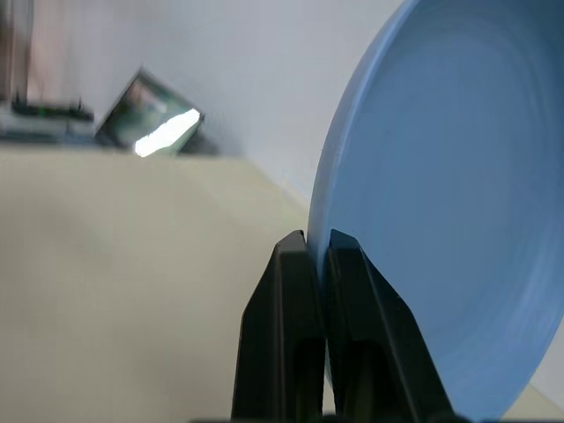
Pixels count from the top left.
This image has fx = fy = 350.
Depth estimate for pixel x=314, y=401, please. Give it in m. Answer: It's about 0.07 metres away.
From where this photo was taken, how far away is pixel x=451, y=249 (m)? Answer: The camera is 0.15 metres from pixel x=451, y=249.
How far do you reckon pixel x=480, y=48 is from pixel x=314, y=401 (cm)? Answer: Straight line: 14 centimetres.
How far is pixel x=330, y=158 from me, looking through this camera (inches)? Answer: Looks like 3 inches.
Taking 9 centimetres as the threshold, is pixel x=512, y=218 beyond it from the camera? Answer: Yes.
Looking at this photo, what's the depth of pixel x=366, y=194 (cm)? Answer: Looks like 12 centimetres.
